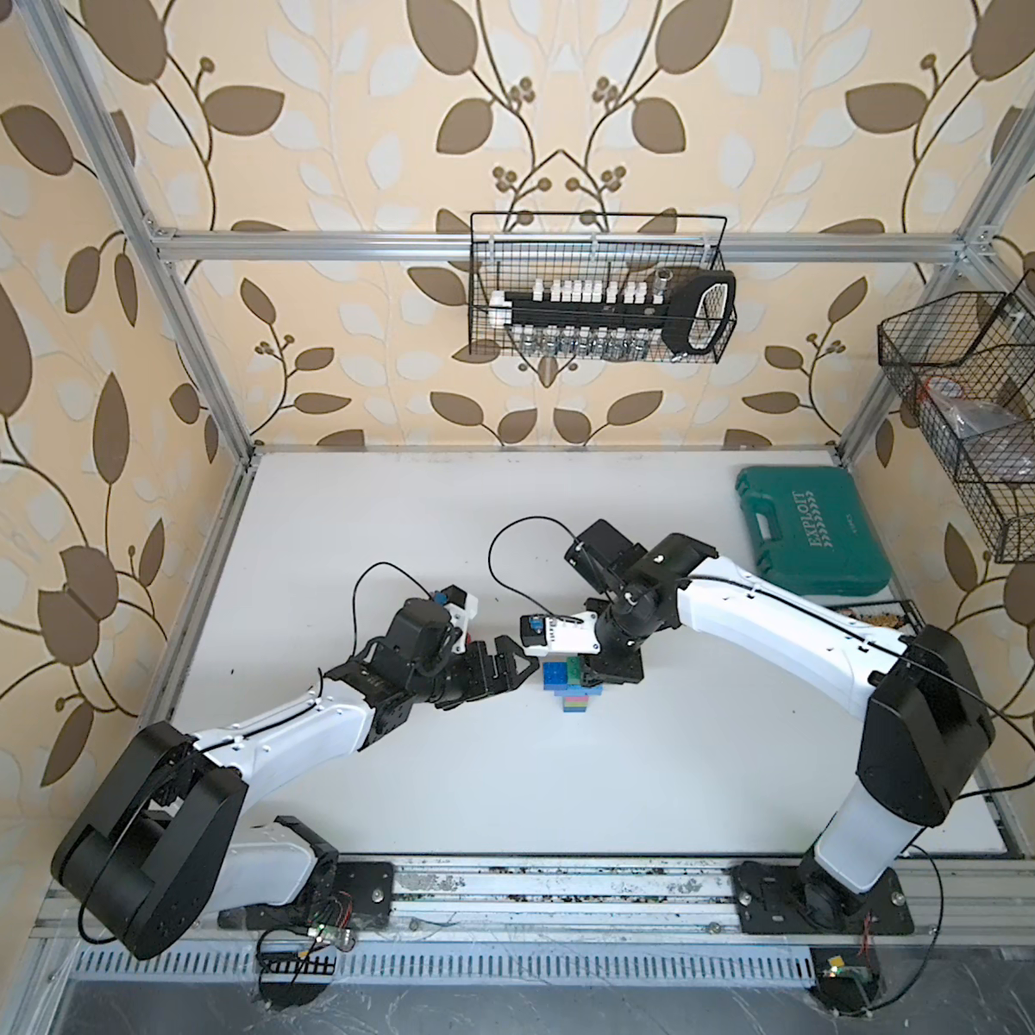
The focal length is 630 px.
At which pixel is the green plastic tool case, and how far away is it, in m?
(813, 530), 1.037 m
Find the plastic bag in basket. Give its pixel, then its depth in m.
(999, 442), 0.713 m
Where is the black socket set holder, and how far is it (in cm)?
(683, 311), 84.9 cm
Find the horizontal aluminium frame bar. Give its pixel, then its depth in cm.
(447, 246), 92.4 cm
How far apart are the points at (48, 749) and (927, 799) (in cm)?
91.6
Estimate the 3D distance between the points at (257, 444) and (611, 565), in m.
0.88
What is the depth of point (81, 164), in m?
0.82
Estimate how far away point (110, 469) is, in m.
0.88
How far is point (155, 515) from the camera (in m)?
1.00
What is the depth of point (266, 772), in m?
0.49
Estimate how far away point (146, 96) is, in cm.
80.5
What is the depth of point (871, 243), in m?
0.93
